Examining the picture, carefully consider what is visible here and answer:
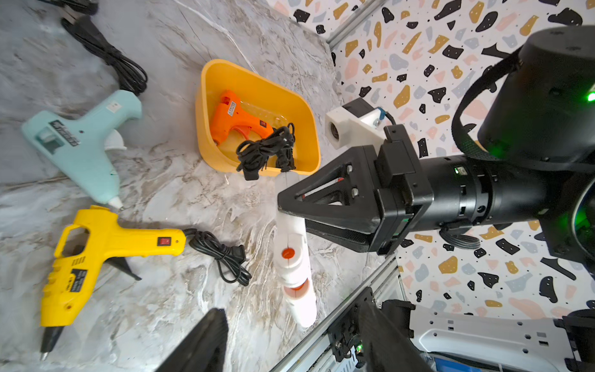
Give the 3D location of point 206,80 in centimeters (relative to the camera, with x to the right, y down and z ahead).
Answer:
(-14.1, -15.1, 33.4)

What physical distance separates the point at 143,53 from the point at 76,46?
0.07 metres

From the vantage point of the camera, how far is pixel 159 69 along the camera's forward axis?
32.9 cm

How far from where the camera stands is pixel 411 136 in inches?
26.22

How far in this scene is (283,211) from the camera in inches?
6.87

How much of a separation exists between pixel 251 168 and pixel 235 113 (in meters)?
0.19

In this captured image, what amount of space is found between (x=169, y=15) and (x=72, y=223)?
0.33 m

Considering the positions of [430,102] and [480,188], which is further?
[430,102]

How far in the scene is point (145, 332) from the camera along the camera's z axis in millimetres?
246

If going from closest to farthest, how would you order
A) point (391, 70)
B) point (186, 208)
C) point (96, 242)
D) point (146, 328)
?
point (96, 242)
point (146, 328)
point (186, 208)
point (391, 70)

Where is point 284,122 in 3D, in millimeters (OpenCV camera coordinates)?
(-29, -133, 490)

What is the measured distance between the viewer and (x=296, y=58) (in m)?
0.59

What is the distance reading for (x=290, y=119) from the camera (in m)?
0.49

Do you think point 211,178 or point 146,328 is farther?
point 211,178

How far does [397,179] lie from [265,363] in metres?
0.36

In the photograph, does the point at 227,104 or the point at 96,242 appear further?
the point at 227,104

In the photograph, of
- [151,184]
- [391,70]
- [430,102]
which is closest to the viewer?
[151,184]

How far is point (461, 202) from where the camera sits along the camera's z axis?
0.15 m

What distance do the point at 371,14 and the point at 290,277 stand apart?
814mm

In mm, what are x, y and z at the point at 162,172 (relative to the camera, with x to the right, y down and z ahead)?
(-190, -18, 300)

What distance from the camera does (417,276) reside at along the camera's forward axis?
0.70 metres

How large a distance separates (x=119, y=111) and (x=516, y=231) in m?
0.83

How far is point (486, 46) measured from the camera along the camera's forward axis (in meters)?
0.54
